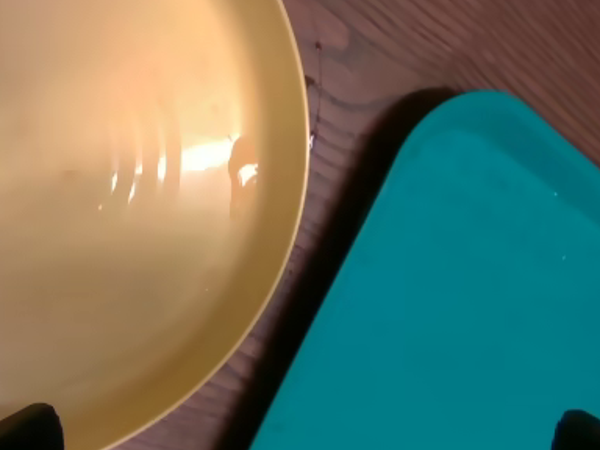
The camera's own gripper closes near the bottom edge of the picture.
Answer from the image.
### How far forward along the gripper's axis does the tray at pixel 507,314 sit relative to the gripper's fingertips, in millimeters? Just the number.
150

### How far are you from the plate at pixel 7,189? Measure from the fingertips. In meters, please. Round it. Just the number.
0.12

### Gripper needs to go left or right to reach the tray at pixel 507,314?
right

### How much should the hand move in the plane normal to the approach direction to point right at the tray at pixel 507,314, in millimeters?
right 103, then down 71

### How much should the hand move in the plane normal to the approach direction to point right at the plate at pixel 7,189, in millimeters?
left 88, then up 23

